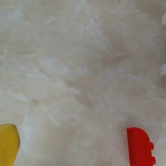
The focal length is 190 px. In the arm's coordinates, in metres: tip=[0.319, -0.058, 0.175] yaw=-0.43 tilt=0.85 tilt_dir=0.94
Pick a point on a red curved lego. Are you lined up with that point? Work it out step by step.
Red curved lego: pixel (141, 148)
Where the gripper would land, going straight down: (84, 138)
Offset right in the image ≈ 0.064 m
Offset up in the image ≈ -0.012 m
Image right, in the arm's axes = (cos(yaw), sin(yaw)) = (cos(-0.43), sin(-0.43)) = (0.909, -0.417)
Image up, in the arm's axes = (-sin(yaw), cos(yaw)) = (0.417, 0.909)
Move = offset right × image right + offset up × image up = 0.064 × (0.909, -0.417) + (-0.012) × (0.417, 0.909) = (0.053, -0.038) m
Target = tip + move = (0.319, -0.058) + (0.053, -0.038) = (0.372, -0.096) m
Length of the move = √(0.053² + (-0.038)²) = 0.065 m
Lined up (within 0.02 m)? 0.065 ≥ 0.02, so no
